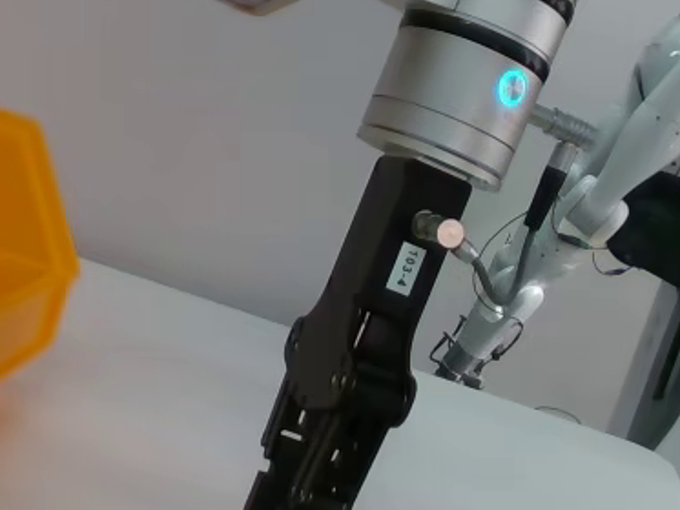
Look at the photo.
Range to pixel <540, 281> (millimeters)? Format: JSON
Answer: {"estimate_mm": 1907}
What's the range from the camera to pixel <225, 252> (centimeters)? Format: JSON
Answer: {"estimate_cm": 79.4}
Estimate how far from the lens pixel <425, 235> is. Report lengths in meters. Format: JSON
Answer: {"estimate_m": 0.366}
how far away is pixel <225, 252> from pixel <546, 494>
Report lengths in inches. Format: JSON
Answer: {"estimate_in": 12.2}
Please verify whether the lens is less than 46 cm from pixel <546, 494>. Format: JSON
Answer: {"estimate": false}
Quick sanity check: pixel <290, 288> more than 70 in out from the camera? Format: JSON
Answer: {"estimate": false}
